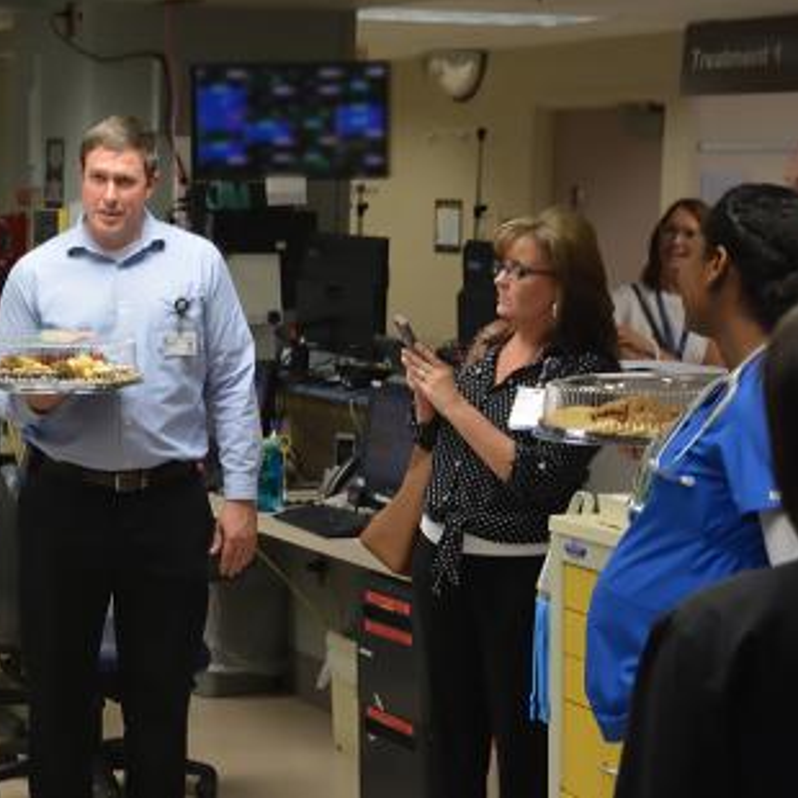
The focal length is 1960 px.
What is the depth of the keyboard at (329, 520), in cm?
514.1
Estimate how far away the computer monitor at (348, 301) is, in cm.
618.4
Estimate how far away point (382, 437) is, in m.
5.164
